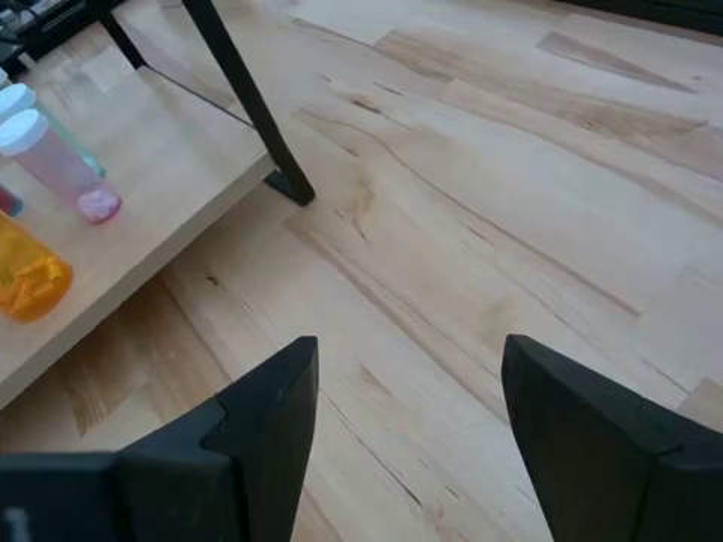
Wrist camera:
camera to point column 618, row 164 longer than camera to point column 187, row 277? True or false? false
need distance point column 719, row 33 to point column 348, row 241
(Unit: centimeters) approximately 24.0 centimetres
So how far away from us is point column 719, row 33 in this picture in centimeters? approximately 27.5 centimetres
